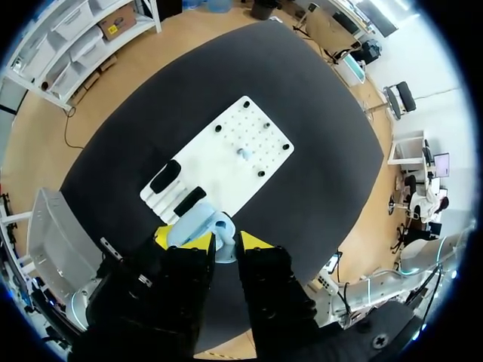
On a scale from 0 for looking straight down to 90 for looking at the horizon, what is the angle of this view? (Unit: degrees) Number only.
14
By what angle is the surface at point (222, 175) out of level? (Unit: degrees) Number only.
0
